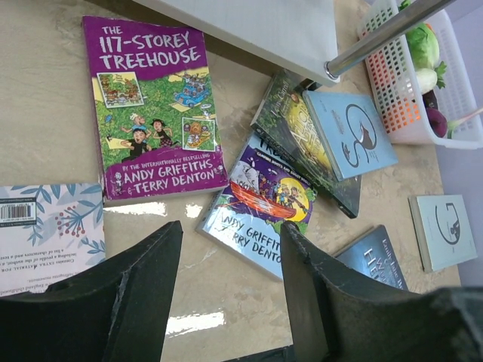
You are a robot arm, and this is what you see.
(1) With the gripper camera view in mind, would the purple Treehouse book seen at [151, 106] be narrower than 20 cm?
Solution: Yes.
(2) Getting the light-blue book seen at [348, 134] to the grey-green book seen at [445, 230] means moving it which way on screen, right or left?
Solution: Right.
(3) compared to the light-blue book seen at [348, 134], is the pink floral book seen at [48, 234] farther from or closer to the camera?
Solution: Closer.
